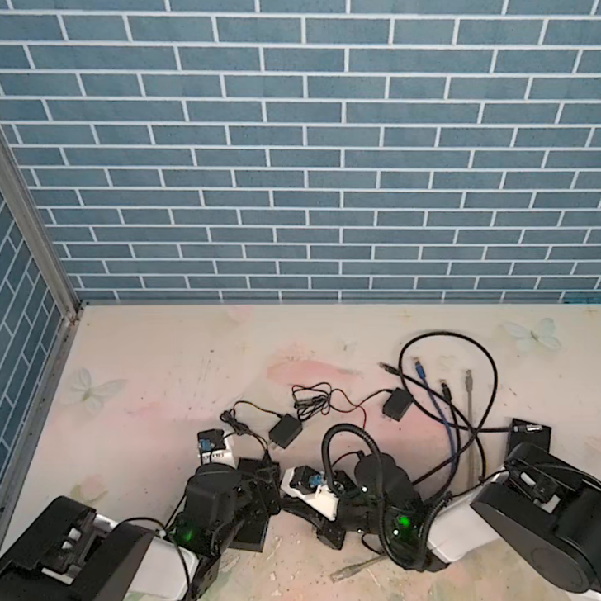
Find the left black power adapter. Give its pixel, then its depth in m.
(288, 429), 1.030 m
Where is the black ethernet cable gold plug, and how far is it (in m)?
(400, 374), 1.114 m
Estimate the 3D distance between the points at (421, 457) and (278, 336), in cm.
37.0
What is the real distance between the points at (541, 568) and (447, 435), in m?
0.462
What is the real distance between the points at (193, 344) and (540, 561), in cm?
79.6
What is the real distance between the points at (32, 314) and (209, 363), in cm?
34.3
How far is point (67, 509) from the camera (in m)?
0.522
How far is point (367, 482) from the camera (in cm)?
78.2
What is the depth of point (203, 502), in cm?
72.8
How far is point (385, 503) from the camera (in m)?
0.777
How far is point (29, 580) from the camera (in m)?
0.480
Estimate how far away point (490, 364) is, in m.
1.074
